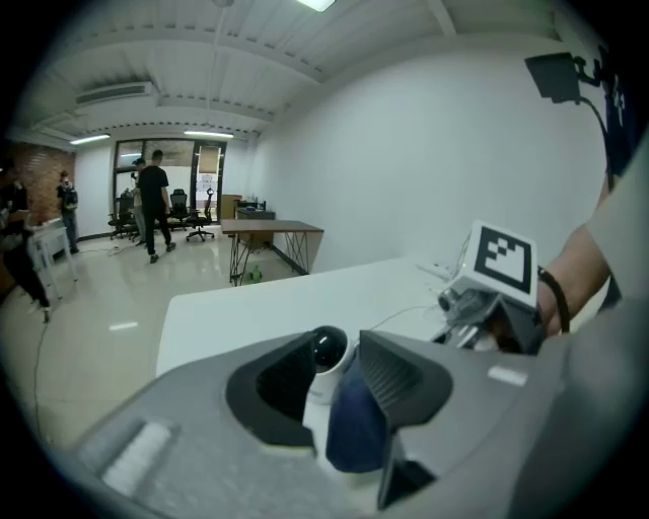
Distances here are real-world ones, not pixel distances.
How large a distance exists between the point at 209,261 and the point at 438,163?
114.15 inches

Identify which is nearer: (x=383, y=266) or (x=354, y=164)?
(x=383, y=266)

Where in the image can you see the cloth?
(354, 425)

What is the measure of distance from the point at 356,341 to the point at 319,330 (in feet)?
0.509

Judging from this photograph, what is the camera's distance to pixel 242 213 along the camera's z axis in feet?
8.239

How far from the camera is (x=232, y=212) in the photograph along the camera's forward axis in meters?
3.833

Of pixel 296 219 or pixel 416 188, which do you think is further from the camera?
pixel 296 219

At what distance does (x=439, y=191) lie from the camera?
0.800 m

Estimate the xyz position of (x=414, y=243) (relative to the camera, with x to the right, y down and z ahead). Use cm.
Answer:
(56.6, -9.0, 96.3)

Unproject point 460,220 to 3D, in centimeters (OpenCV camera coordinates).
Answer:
(76.6, -21.6, 72.9)

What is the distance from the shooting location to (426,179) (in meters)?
0.849

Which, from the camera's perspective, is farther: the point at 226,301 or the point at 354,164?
the point at 354,164

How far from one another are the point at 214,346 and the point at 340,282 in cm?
40.6

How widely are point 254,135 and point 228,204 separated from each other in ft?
6.833

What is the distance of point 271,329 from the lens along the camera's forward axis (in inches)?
11.17

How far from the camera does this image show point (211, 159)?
318.0 centimetres

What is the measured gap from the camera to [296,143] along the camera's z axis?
1934 millimetres

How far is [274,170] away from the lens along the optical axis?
8.287 ft
